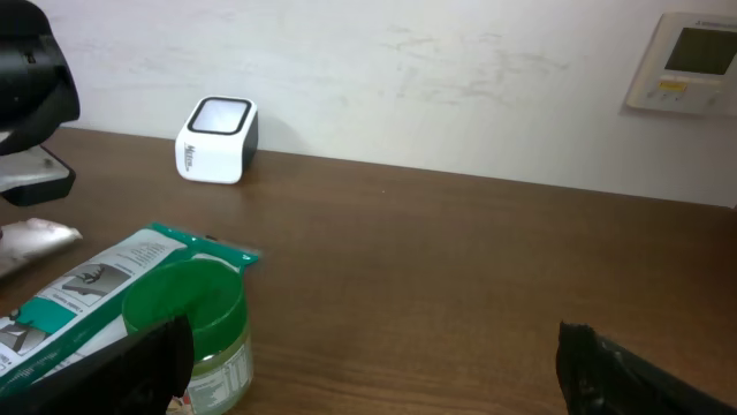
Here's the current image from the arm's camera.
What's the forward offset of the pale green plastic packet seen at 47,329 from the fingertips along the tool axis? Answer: Projected onto the approach axis, the distance from the fingertips to the pale green plastic packet seen at 47,329 comes to 0.131 metres.
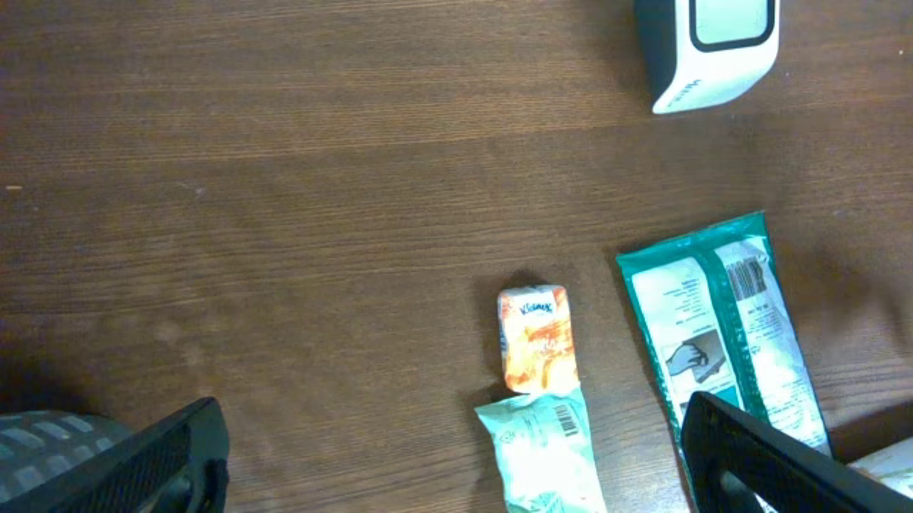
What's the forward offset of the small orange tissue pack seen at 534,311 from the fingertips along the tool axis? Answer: Projected onto the approach axis, the distance from the fingertips to the small orange tissue pack seen at 534,311 comes to 0.224 metres.
